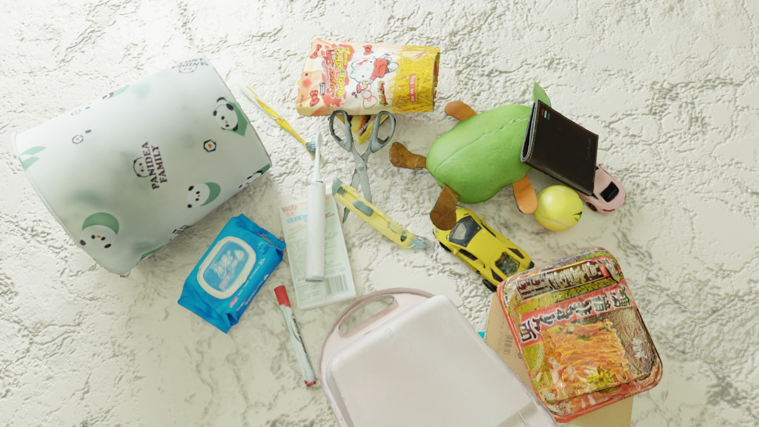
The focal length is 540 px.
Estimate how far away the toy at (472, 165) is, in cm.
77.9
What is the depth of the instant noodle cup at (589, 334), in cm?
69.9
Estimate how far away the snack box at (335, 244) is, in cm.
78.9
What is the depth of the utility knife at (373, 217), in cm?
79.4
